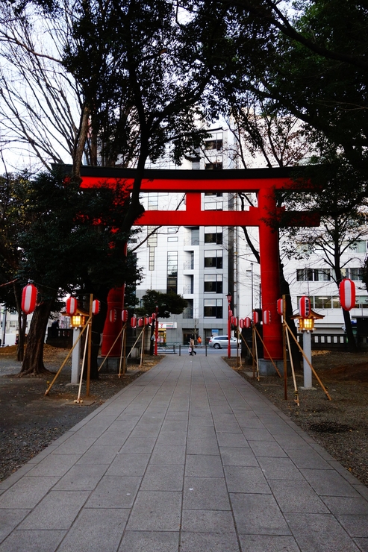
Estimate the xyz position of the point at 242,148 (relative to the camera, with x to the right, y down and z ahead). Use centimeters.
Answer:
(282, -617, 1933)

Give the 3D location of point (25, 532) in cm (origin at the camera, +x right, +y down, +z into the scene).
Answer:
(-118, 191, 296)

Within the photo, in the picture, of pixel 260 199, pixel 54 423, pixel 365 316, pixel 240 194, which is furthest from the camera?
pixel 365 316

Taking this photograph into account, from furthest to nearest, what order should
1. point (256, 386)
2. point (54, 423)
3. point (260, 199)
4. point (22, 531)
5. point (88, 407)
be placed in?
point (260, 199) → point (256, 386) → point (88, 407) → point (54, 423) → point (22, 531)

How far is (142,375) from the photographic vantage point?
47.5 ft

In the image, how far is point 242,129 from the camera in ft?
59.3

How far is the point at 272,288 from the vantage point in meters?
14.2

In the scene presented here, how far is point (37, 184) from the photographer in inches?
460

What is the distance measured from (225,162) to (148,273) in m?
19.2

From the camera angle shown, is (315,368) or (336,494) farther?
(315,368)

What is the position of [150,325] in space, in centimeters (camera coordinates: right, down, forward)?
(-241, 356, 2861)

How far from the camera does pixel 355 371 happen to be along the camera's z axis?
45.1 ft

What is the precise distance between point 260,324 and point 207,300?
26114mm

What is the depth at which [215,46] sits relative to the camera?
9.00 m

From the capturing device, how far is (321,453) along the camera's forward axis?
5.09 metres

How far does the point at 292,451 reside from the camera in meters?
5.16

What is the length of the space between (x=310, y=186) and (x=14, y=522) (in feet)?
40.1

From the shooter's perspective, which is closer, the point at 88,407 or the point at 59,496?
the point at 59,496

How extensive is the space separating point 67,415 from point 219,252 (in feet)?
126

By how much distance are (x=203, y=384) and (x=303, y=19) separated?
11.2 m

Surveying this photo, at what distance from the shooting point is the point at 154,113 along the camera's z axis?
35.9 feet

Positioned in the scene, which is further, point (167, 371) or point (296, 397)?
point (167, 371)

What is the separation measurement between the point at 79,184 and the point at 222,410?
26.9ft
